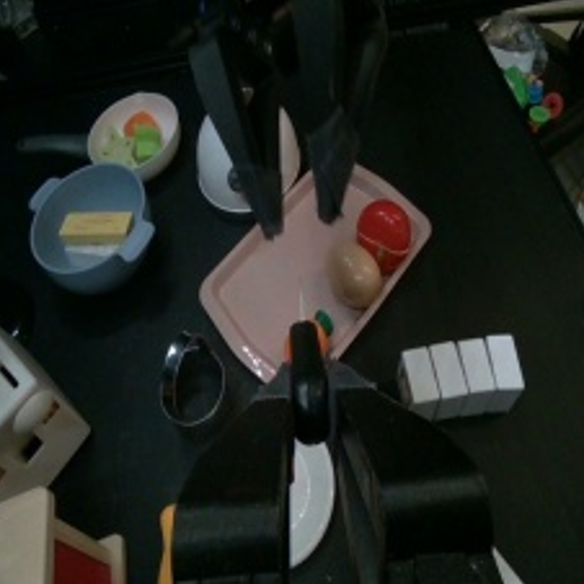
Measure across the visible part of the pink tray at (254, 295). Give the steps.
Physical span ≈ 22.9 cm
Opposite edges: (237, 353), (395, 189)
Span in the image = √((395 - 237)² + (353 - 189)²) = 228 px
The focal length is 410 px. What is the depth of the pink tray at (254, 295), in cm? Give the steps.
Distance from the camera = focal length × physical span / span in the image = 410 × 22.9 / 228 = 41.2 cm
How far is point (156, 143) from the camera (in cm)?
51.5
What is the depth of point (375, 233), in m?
0.398
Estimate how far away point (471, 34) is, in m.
0.605
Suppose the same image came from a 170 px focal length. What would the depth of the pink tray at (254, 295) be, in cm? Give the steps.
Distance from the camera = focal length × physical span / span in the image = 170 × 22.9 / 228 = 17.1 cm
